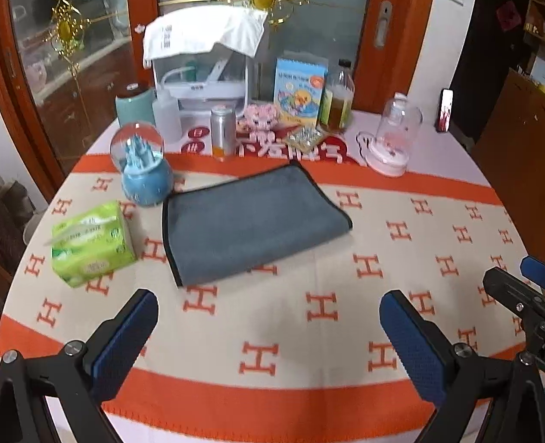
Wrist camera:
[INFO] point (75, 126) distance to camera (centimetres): 90.7
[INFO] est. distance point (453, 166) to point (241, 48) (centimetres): 65.3
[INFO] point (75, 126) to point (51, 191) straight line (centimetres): 43.1
